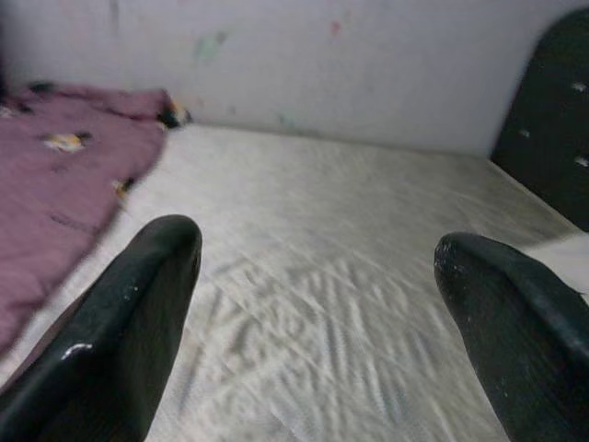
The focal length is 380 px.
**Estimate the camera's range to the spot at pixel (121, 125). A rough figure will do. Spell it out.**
forty-six inches

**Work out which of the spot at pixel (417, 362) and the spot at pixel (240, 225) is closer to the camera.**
the spot at pixel (417, 362)

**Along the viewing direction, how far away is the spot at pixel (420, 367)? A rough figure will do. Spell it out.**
twenty-three inches

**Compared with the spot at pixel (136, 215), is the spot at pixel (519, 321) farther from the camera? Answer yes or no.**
no

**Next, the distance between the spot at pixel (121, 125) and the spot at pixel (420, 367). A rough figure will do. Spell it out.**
forty-two inches

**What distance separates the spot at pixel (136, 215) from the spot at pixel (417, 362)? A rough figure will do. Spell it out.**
twenty-five inches

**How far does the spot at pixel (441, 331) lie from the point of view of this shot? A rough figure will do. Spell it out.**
twenty-five inches

